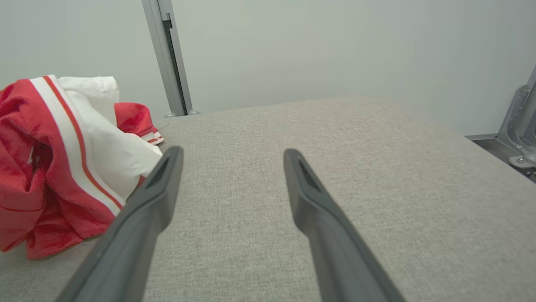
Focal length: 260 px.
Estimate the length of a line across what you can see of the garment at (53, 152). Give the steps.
Real span ≈ 13.8 cm
Edges: (24, 242), (79, 77)
Apparent span = √((79 − 24)² + (242 − 77)²) = 174 px
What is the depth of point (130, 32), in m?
0.625
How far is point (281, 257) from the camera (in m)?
0.191
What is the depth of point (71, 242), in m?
0.210
